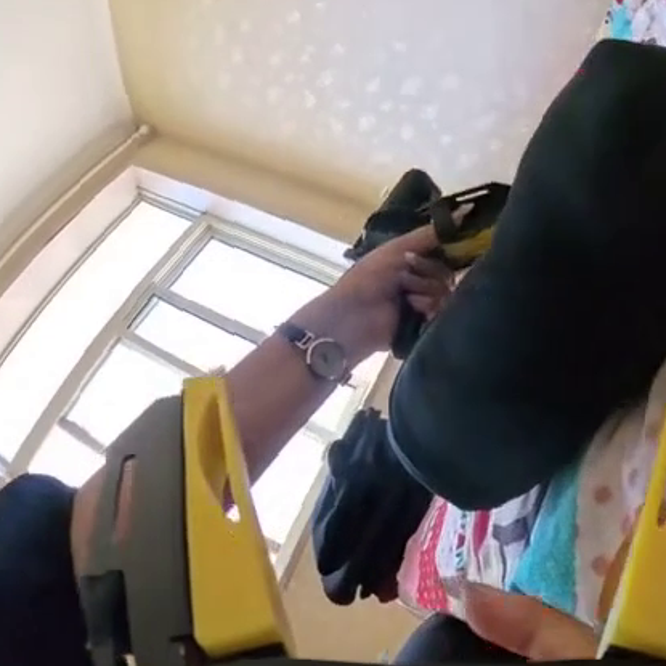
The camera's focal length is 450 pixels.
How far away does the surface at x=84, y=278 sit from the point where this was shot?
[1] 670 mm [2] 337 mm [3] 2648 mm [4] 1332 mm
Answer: 3
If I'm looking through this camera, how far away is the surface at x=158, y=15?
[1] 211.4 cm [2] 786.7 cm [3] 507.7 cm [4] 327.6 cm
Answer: 1
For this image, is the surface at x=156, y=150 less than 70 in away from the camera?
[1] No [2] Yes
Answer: 1
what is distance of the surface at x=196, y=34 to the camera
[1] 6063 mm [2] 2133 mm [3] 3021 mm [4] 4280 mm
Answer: 2
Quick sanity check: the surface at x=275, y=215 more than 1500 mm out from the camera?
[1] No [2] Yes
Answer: 2
